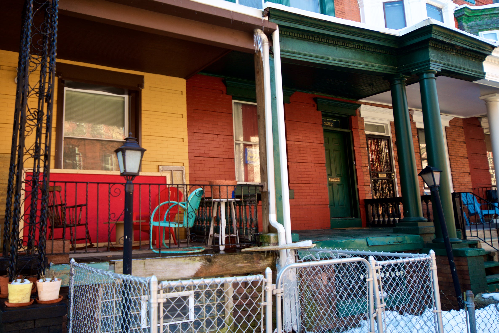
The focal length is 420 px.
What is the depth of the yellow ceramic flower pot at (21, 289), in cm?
345.5
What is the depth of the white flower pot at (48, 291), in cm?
355.7
